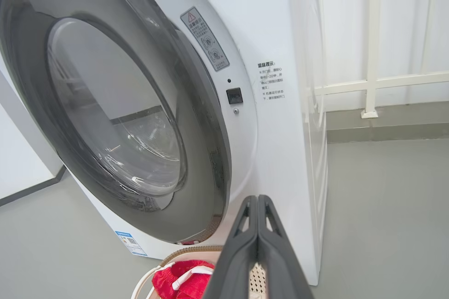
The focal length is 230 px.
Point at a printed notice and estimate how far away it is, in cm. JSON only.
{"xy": [269, 70], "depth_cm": 28.6}
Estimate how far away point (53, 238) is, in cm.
93.2
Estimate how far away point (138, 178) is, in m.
0.49
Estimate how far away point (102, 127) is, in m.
0.47
